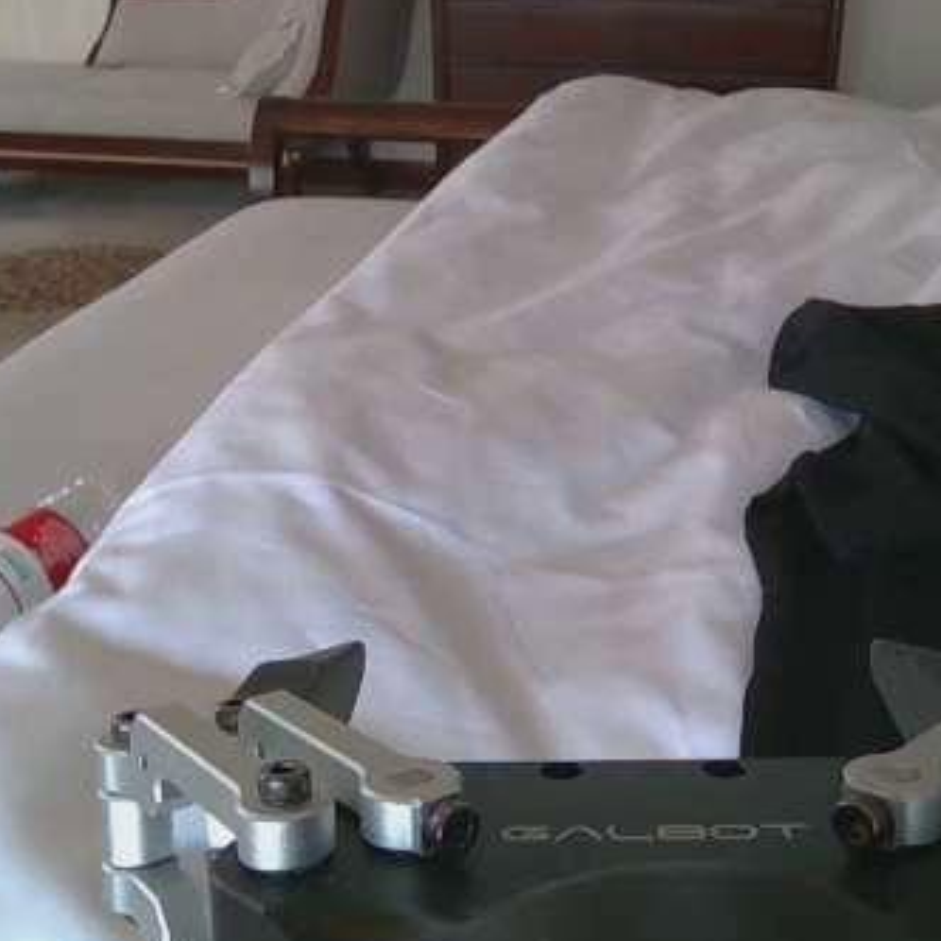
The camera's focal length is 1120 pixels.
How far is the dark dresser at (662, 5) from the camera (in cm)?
310.5
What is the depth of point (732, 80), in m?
3.130
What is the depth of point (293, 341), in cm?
62.3
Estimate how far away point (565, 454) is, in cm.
52.7
